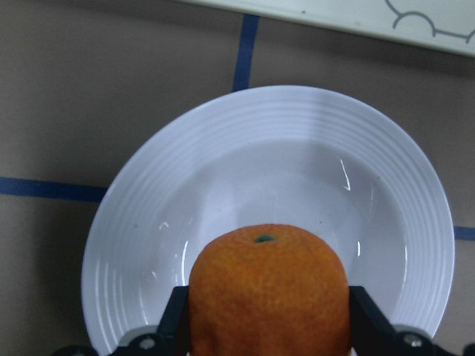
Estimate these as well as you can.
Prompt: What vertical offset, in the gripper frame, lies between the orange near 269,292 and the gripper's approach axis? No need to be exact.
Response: 18 millimeters up

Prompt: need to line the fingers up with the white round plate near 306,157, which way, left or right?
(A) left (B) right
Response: (B)

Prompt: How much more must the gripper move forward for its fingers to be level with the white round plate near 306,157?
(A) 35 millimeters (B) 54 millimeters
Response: (B)

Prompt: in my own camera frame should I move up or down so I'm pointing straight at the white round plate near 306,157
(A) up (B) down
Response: (A)

